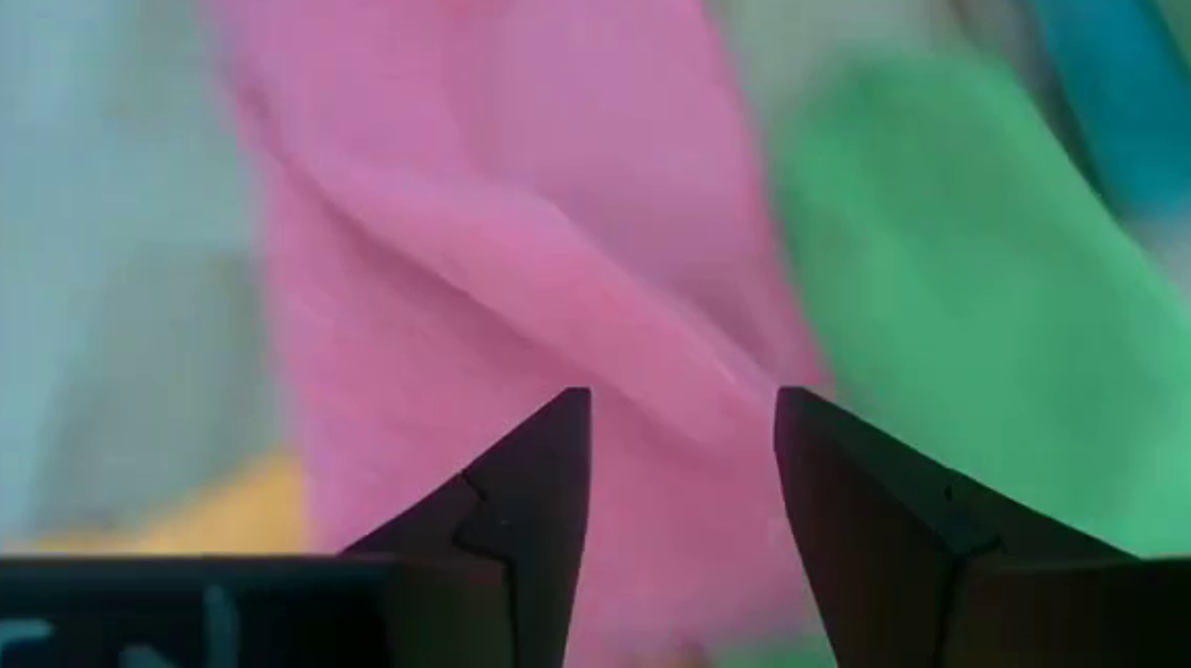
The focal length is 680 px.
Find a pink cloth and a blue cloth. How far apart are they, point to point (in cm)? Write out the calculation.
Pink cloth: pixel (457, 15), depth ≈ 22.8 cm
Blue cloth: pixel (1156, 136), depth ≈ 18.3 cm
Offset across the image ≈ 20.9 cm
Depth offset = 22.8 − 18.3 = 4.5 cm
Distance = √(offset across the image² + depth offset²) = √(20.9² + 4.5²) = 21.4 cm
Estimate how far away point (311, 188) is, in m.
0.212
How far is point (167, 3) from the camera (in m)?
0.232
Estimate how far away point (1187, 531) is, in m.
0.153
